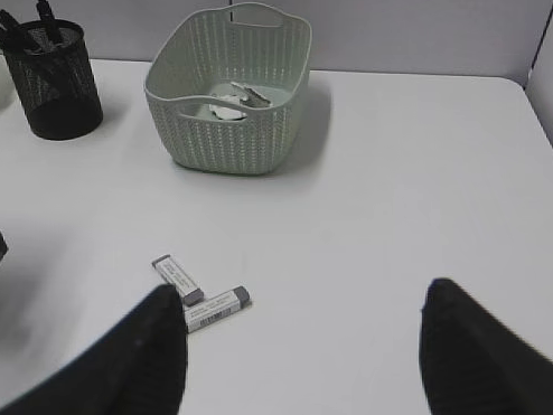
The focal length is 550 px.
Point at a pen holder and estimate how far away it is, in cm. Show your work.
Pixel: (53, 76)
Edges: (37, 21), (66, 138)
Size in pixels = √((66 - 37)² + (138 - 21)²) = 121 px
Actual size ≈ 12.3 cm
Depth = focal length · actual size / size in pixels = 550 · 12.3 / 121 = 55.9 cm
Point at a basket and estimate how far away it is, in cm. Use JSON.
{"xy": [214, 50], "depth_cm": 66.2}
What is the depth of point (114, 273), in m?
0.464
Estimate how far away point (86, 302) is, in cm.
44.1
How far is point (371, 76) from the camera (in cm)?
72.2
